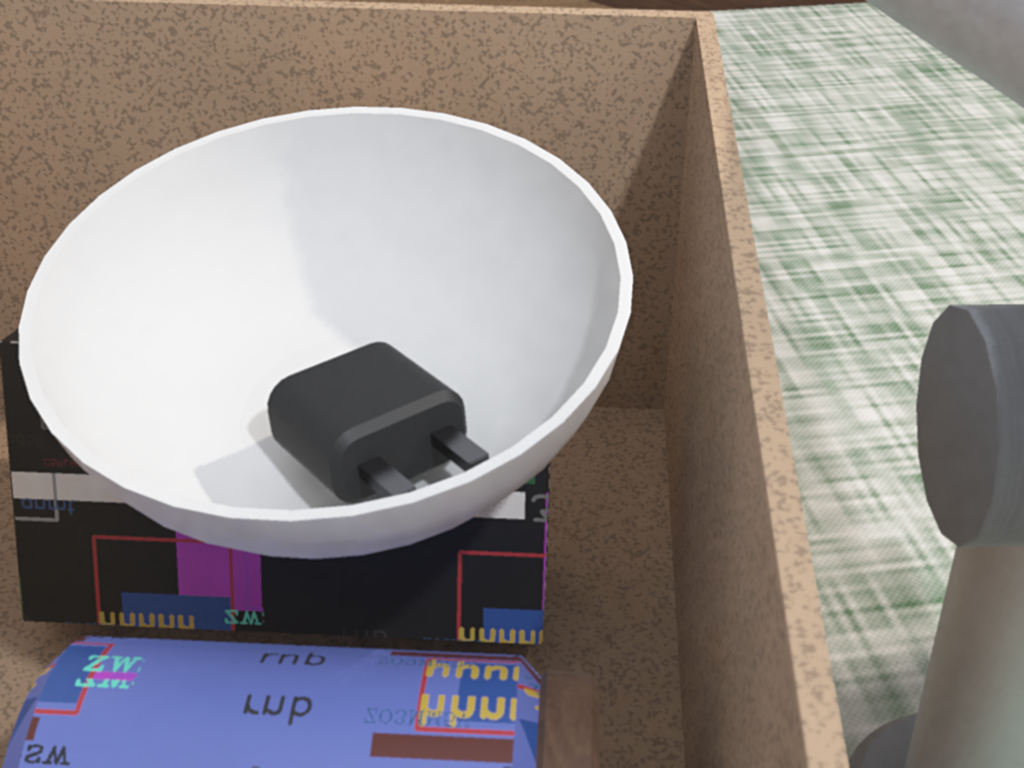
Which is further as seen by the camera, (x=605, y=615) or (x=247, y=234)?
(x=605, y=615)

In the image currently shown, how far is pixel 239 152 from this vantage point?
43.4cm

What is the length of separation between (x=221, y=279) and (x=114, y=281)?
1.36 inches

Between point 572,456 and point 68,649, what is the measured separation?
9.99 inches

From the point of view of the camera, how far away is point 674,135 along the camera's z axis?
53.7 cm

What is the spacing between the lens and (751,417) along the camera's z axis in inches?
12.49

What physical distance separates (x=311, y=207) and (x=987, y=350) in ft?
0.717

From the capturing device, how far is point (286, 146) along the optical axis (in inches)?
17.26

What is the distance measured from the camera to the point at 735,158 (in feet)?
1.365

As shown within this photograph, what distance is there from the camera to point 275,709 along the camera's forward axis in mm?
345

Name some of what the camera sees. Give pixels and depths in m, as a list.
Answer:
- plug (370, 423): 0.371 m

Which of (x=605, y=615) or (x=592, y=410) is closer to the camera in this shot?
(x=605, y=615)

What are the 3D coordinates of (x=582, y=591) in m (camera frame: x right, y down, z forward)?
(0.025, 0.073, 0.511)

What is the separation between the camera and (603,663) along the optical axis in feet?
1.582

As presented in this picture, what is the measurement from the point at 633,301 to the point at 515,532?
153 mm

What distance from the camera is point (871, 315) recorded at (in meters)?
0.675

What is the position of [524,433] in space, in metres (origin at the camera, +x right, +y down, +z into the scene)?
(0.003, 0.013, 0.397)

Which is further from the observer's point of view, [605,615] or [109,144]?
[109,144]
